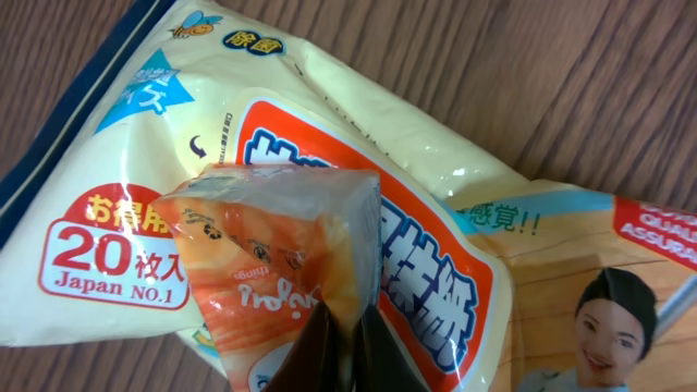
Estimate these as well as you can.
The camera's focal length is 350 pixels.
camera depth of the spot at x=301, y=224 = 8.0 cm
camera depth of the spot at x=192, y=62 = 11.0 cm
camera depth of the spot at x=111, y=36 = 14.3 cm
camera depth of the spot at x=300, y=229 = 8.1 cm
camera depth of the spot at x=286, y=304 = 9.3 cm
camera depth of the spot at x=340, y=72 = 12.2 cm
